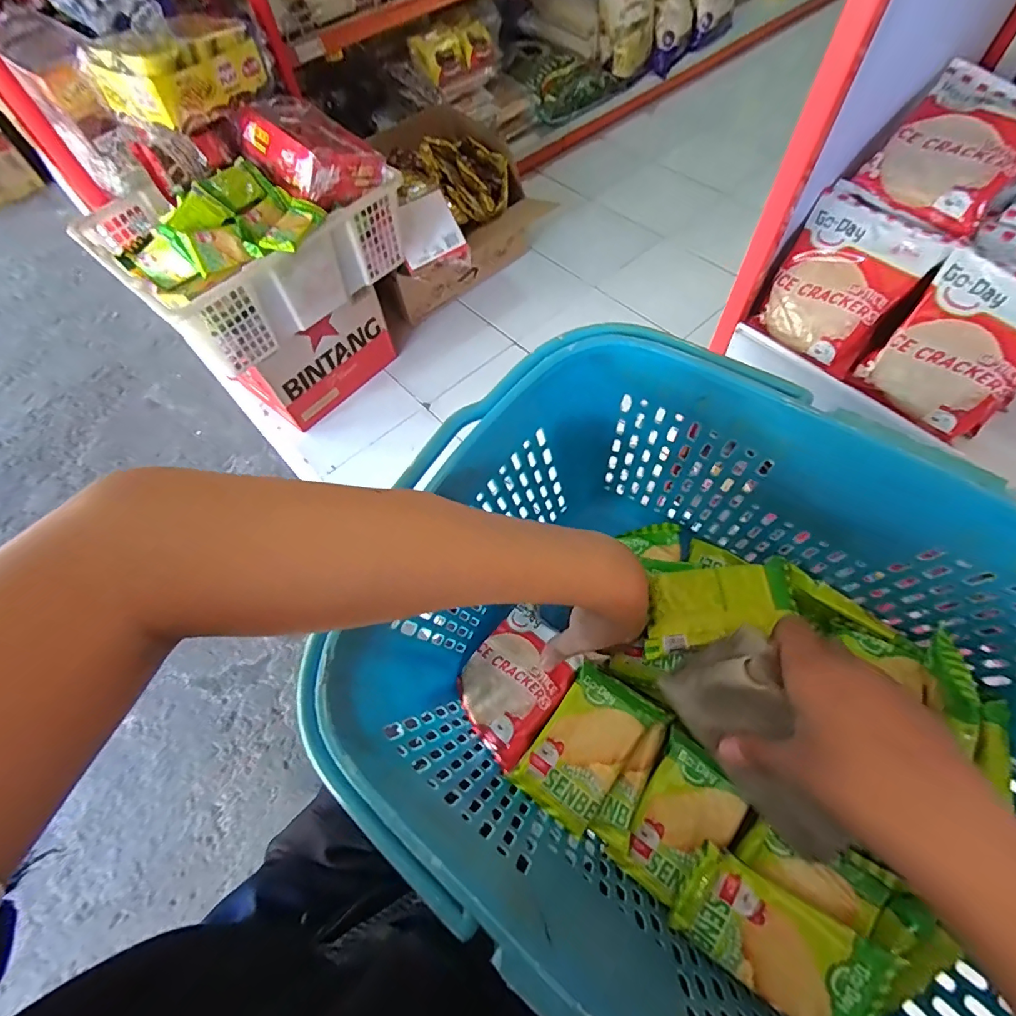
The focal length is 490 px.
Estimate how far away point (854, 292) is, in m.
0.35
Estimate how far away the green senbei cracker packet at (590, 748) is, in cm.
32.4
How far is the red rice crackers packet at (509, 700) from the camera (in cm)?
36.8
